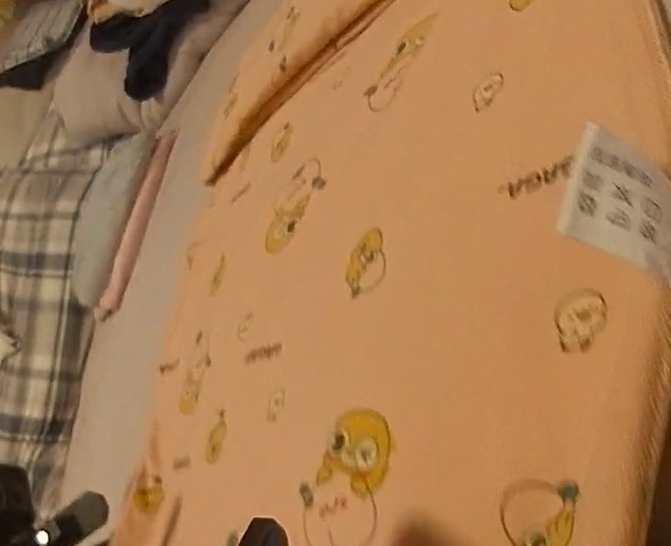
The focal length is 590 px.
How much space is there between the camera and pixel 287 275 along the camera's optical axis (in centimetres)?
20.9

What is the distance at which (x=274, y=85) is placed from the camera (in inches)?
11.95

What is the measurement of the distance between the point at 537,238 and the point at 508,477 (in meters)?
0.044

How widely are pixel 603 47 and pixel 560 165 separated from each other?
1.20 inches

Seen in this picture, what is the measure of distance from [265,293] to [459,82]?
108 millimetres

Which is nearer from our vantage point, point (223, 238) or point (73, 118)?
point (223, 238)

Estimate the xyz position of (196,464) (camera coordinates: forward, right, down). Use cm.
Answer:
(23.3, -6.0, 7.8)

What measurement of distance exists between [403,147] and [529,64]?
48mm

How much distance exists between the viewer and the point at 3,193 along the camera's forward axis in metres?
0.898

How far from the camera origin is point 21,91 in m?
1.103

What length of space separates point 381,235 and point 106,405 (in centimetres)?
48.4

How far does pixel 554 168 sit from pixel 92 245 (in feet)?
2.247

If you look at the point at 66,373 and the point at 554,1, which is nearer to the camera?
the point at 554,1

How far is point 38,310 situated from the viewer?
80.4cm

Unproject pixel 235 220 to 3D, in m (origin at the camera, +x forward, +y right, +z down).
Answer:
(0.303, -0.052, -0.028)

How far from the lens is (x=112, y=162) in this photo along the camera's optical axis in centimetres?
72.8

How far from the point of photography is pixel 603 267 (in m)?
0.087

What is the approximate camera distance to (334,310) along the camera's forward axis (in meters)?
0.167

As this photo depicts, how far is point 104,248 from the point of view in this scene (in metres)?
0.668

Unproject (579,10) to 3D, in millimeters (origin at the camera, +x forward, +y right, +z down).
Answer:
(120, 53, -64)

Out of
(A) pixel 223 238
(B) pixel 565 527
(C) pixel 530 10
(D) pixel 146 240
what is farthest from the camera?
(D) pixel 146 240

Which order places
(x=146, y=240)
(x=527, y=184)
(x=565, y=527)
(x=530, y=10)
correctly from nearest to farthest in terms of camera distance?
(x=565, y=527)
(x=527, y=184)
(x=530, y=10)
(x=146, y=240)

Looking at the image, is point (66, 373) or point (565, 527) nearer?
point (565, 527)
